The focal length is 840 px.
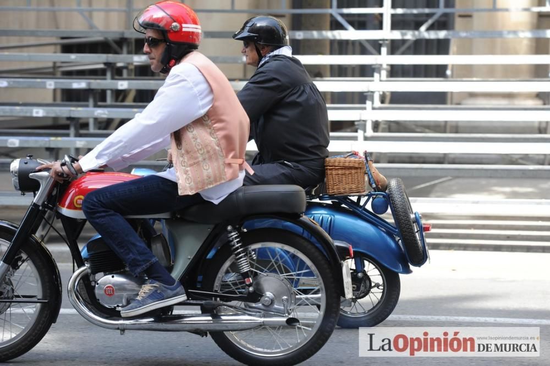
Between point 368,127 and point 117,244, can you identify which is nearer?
point 117,244

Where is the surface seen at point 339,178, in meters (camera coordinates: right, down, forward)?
(0.38, -0.03, 4.92)

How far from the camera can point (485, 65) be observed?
535 inches

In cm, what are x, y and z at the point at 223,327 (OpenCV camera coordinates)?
(-25, 70, 410)

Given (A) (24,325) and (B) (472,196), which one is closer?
(A) (24,325)

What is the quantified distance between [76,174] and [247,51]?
1.51 meters

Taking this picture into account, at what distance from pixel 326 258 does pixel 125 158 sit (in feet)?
3.70

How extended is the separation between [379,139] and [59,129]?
6.02 meters

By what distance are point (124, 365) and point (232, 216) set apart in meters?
1.00

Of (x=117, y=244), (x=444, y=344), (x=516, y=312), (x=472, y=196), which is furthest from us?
(x=472, y=196)

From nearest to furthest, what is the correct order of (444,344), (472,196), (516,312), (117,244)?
1. (117,244)
2. (444,344)
3. (516,312)
4. (472,196)

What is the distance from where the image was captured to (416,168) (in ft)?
29.0

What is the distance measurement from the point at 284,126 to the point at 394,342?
1.39 metres

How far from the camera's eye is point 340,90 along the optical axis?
1013 centimetres

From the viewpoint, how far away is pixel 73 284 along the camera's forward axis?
412 cm

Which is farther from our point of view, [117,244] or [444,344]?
[444,344]

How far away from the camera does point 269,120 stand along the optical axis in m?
4.97

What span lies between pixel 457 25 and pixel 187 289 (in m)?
11.8

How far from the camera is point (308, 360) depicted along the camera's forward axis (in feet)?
14.7

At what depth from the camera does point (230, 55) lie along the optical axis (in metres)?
14.3

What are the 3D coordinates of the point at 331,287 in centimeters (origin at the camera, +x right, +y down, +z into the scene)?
(27, 51, 408)

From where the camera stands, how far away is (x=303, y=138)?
4941 millimetres

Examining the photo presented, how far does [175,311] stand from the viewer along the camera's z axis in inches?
182
